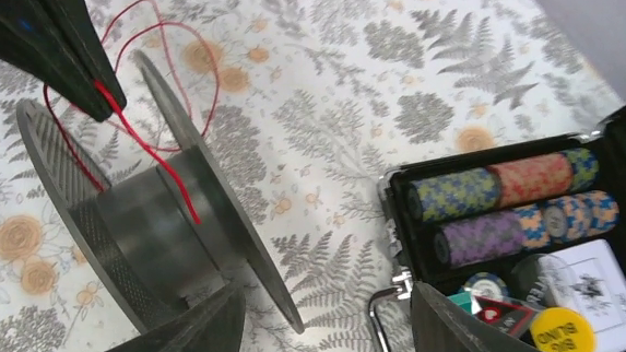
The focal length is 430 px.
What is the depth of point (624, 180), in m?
0.385
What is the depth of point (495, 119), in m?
0.441
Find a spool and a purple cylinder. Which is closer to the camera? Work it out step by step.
Spool: at (136, 232), depth ≈ 23.5 cm
Purple cylinder: at (487, 237), depth ≈ 35.1 cm
Depths: 23.5 < 35.1
Answer: spool
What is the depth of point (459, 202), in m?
0.361
